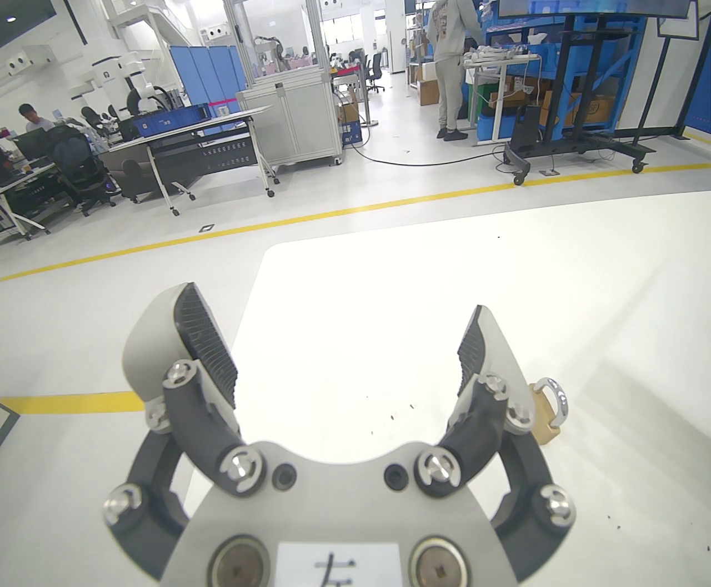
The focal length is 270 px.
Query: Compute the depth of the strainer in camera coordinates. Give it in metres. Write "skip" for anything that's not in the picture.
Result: skip
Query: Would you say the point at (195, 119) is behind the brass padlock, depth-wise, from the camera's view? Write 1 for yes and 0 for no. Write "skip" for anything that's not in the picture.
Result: 1
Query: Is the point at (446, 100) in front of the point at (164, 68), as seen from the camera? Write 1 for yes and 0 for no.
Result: 1
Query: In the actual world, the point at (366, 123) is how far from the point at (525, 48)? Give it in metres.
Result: approx. 2.2 m
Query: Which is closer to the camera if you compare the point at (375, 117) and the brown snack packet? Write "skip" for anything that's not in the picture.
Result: skip
